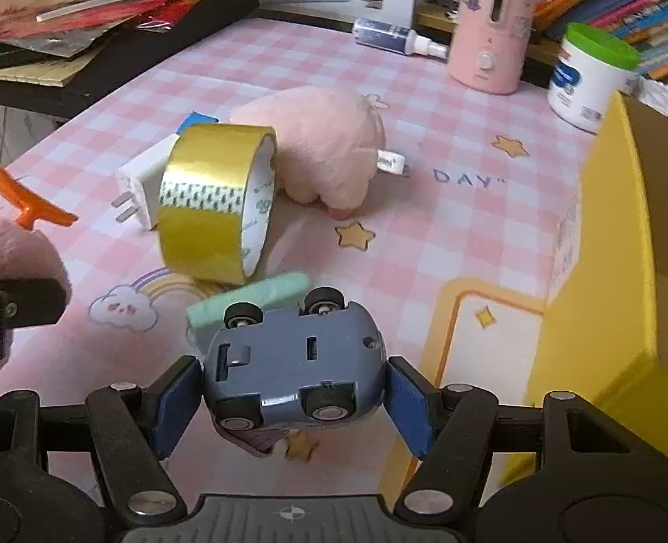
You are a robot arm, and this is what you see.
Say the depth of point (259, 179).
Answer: Around 253 millimeters.
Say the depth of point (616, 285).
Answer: Around 161 millimeters.
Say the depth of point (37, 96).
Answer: Around 442 millimeters.
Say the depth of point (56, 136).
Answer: Around 368 millimeters.
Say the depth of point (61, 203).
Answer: Around 307 millimeters.
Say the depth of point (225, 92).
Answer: Around 434 millimeters.
